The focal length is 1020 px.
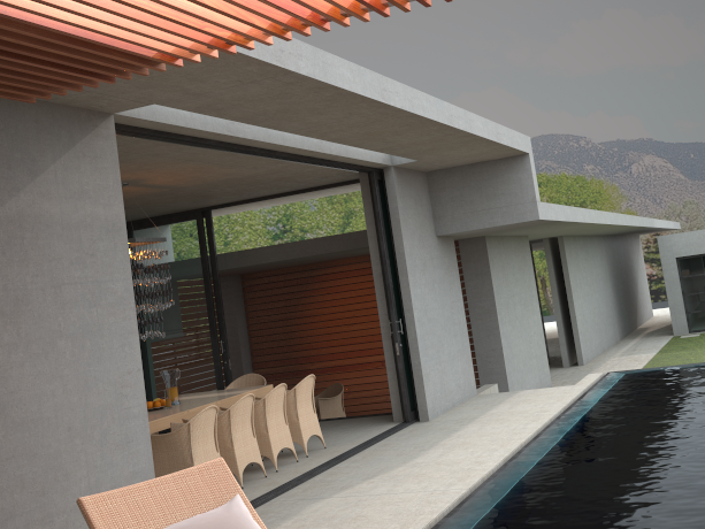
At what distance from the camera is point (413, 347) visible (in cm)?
1303

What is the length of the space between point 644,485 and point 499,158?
6.91 meters

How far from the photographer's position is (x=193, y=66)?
6.35 meters

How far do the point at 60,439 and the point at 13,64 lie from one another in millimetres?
2531

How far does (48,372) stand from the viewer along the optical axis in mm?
6475

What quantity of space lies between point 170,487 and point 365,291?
14066 mm

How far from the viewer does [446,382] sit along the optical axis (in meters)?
13.9

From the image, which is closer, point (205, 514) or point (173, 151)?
point (205, 514)

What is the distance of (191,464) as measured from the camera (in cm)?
930

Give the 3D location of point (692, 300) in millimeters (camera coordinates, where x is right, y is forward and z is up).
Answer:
(9432, 28215, -991)

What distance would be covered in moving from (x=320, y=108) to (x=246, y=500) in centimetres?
477

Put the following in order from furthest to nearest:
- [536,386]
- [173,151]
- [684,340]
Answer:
1. [684,340]
2. [536,386]
3. [173,151]

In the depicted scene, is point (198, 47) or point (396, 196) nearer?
point (198, 47)

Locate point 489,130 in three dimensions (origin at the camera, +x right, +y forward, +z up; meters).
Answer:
(1.62, 11.88, 1.58)

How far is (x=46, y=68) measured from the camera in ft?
17.0

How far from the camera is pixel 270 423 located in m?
10.7

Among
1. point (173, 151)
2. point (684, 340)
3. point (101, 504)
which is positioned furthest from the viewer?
point (684, 340)

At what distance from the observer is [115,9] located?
4.39 meters

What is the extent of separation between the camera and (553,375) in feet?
72.4

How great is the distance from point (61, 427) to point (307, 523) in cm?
240

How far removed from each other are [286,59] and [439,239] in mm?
7972

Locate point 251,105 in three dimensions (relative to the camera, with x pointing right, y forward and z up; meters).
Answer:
(-0.79, 7.85, 1.24)

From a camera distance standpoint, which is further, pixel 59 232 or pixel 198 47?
pixel 59 232
